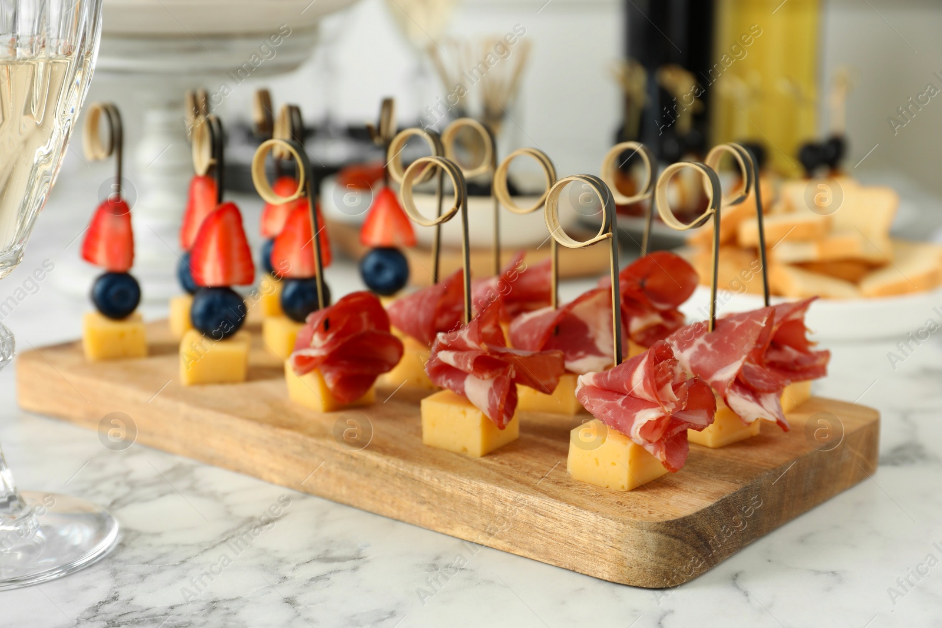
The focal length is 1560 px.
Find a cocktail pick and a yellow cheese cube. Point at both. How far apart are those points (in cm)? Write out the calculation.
Cocktail pick: pixel (601, 236), depth ≈ 47.2 cm
Yellow cheese cube: pixel (610, 458), depth ≈ 46.9 cm
Difference in the image plane ≈ 6.7 cm
Depth difference = 47.2 − 46.9 = 0.3 cm
Straight-line distance = √(difference in the image plane² + depth difference²) = √(6.7² + 0.3²) = 6.7 cm
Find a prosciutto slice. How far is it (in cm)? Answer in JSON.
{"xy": [753, 358], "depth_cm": 50.6}
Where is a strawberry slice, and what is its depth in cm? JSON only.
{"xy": [221, 251], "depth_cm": 56.9}
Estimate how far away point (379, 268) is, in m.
0.62
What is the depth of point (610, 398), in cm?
47.2
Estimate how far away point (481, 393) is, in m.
0.49
